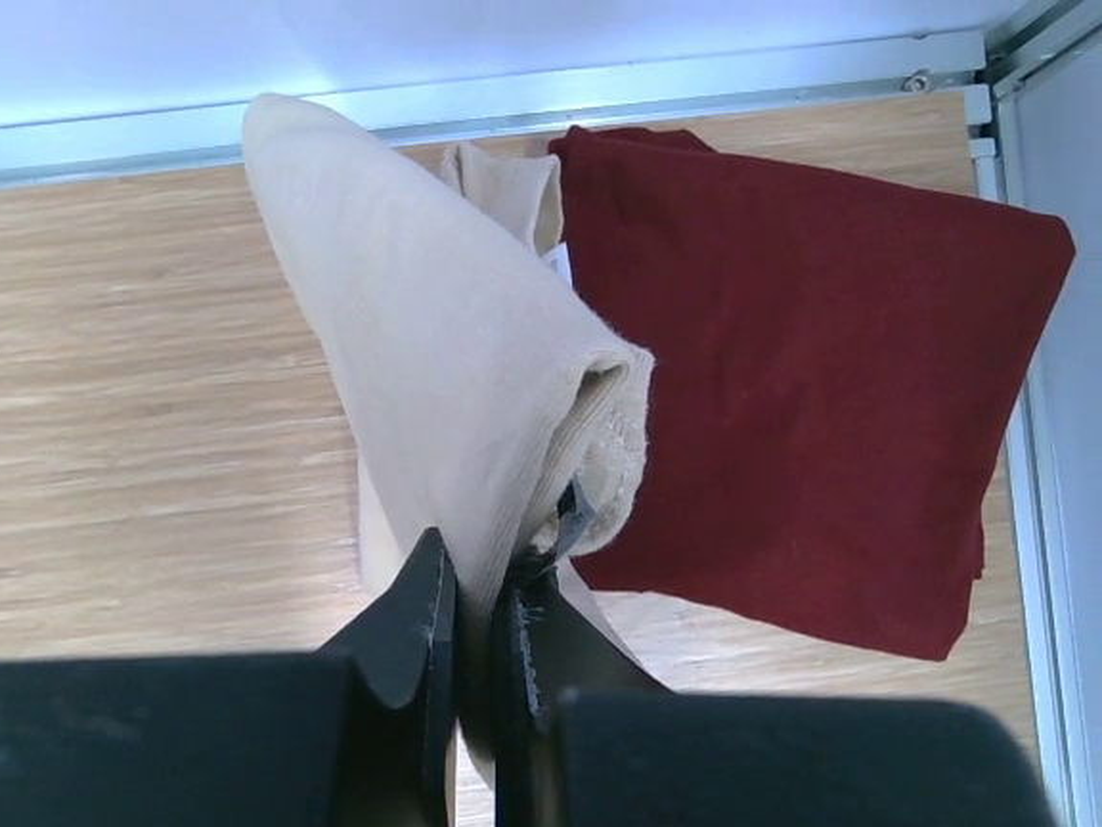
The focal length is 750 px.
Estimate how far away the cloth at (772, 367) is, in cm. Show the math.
Actual span ≈ 20.6 cm
Edges: (718, 605), (819, 168)
Span in pixels = √((819 - 718)² + (605 - 168)²) = 449 px
Depth = focal length × actual span / span in pixels = 750 × 20.6 / 449 = 34.4 cm
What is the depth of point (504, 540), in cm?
11.8
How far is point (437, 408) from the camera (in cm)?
14.1
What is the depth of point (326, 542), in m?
0.382
